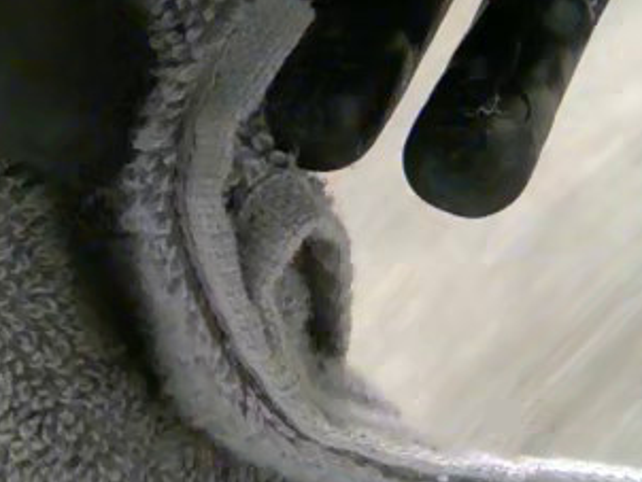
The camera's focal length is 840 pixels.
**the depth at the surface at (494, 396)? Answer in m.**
I'd estimate 0.624 metres.

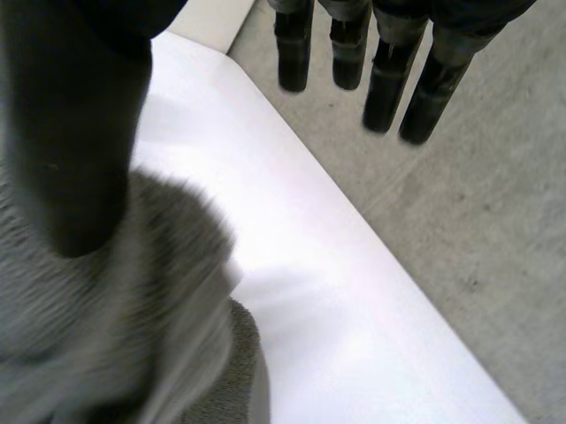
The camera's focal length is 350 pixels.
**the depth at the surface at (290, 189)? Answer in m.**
I'd estimate 0.605 metres.

